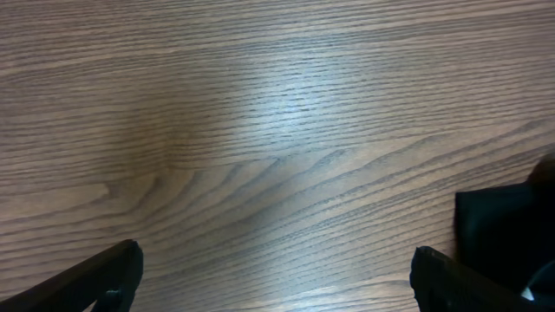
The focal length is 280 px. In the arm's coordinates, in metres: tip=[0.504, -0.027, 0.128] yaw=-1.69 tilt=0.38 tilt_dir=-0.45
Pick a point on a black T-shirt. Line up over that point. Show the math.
Black T-shirt: at (498, 227)
Where the gripper would land: (256, 182)
Error right in the picture: about 0.222 m
Error up in the picture: about -0.045 m
Picture right, in the arm's axes = (cos(yaw), sin(yaw)) = (cos(-1.69), sin(-1.69)) = (-0.119, -0.993)
Picture up, in the arm's axes = (-sin(yaw), cos(yaw)) = (0.993, -0.119)
Move = error right * picture right + error up * picture up = 0.222 * (-0.119, -0.993) + (-0.045) * (0.993, -0.119) = (-0.071, -0.215) m
Target = tip + move = (0.504, -0.027) + (-0.071, -0.215) = (0.433, -0.242) m
Distance to move = sqrt((-0.071)^2 + (-0.215)^2) = 0.226 m
Already lined up (within 0.02 m)? 0.226 >= 0.02, so no
